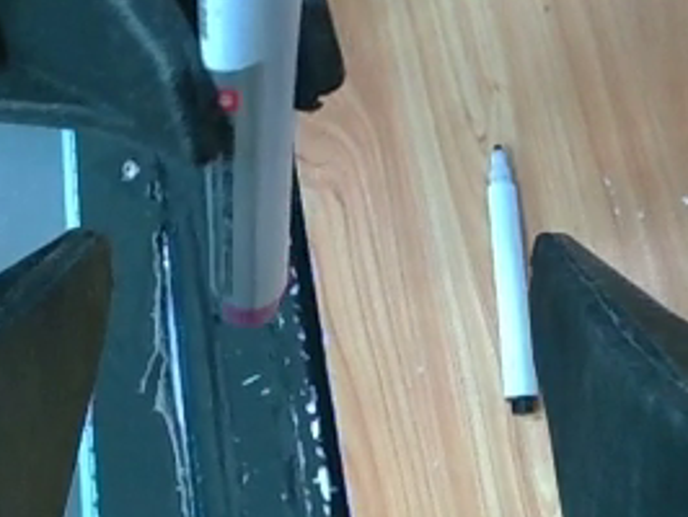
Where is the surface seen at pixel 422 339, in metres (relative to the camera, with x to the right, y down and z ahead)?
(0.026, 0.026, 0.338)

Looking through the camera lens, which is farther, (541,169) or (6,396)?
(541,169)

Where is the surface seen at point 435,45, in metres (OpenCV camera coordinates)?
(0.033, -0.077, 0.355)

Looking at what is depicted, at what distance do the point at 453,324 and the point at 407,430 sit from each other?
38 millimetres

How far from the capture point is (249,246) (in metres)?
0.13

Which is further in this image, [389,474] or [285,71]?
[389,474]

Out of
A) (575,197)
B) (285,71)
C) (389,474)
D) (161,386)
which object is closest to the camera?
(285,71)

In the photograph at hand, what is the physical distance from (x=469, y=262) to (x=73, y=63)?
0.21 metres

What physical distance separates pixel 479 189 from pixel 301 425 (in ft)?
0.35

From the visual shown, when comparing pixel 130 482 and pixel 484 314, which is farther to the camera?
pixel 130 482

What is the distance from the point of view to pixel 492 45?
1.114ft

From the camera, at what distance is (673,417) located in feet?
0.28

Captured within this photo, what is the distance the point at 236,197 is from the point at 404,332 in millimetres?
227

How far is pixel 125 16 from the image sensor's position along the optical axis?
0.362 feet

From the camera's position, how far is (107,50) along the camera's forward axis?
4.74 inches

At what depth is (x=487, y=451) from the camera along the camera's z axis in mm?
316

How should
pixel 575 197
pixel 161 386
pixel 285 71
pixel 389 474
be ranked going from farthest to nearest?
pixel 161 386
pixel 389 474
pixel 575 197
pixel 285 71

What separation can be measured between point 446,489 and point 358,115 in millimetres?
137

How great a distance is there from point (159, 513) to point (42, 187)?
178 mm

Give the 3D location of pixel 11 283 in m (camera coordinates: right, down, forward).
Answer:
(-0.039, 0.003, 0.121)

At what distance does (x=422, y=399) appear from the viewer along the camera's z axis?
13.18 inches

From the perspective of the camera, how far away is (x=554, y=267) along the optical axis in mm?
133

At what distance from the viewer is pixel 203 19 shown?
102 mm
